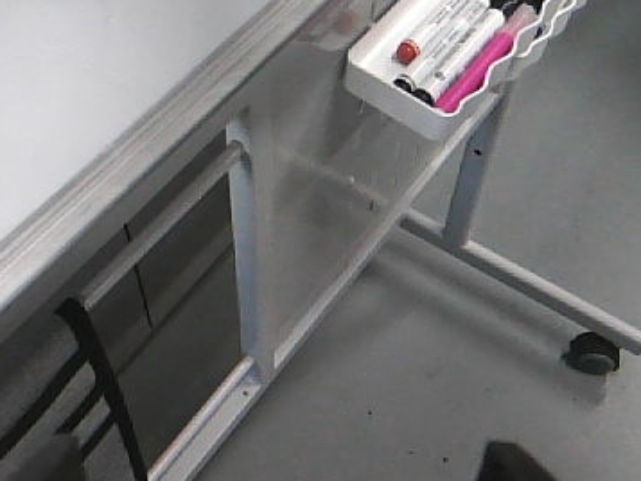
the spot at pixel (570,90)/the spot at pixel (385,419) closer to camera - The spot at pixel (385,419).
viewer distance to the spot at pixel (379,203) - 82 centimeters.
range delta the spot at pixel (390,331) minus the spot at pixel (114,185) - 89 centimeters.
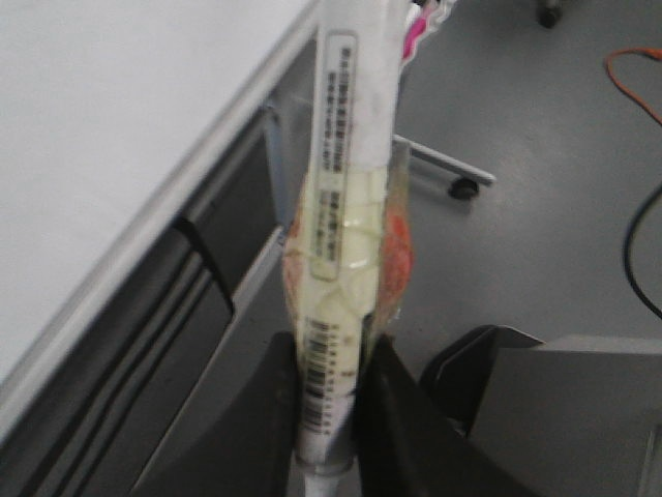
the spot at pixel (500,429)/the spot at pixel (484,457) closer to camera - The spot at pixel (484,457).
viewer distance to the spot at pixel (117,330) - 39 centimeters.
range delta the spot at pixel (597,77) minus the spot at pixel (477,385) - 49 centimeters.
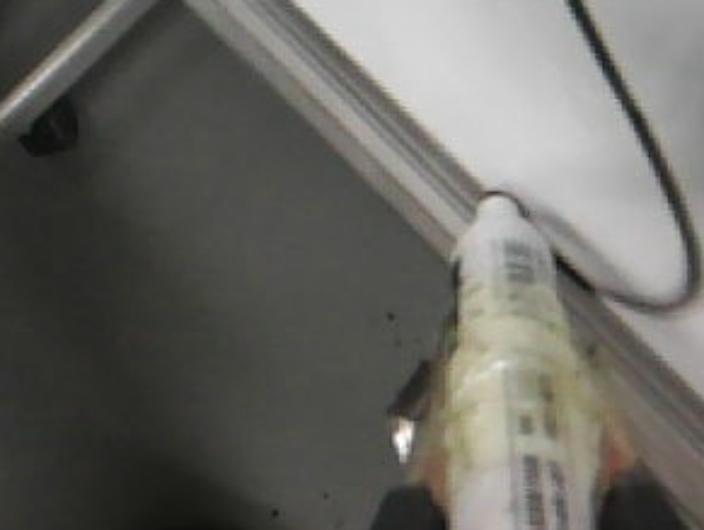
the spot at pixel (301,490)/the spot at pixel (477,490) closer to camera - The spot at pixel (477,490).
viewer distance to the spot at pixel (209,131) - 117 centimeters.
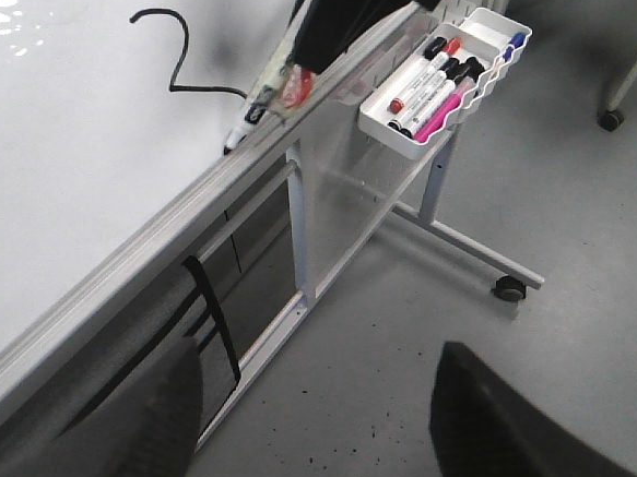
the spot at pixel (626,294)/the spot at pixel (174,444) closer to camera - The spot at pixel (174,444).
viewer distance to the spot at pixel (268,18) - 36 centimeters.
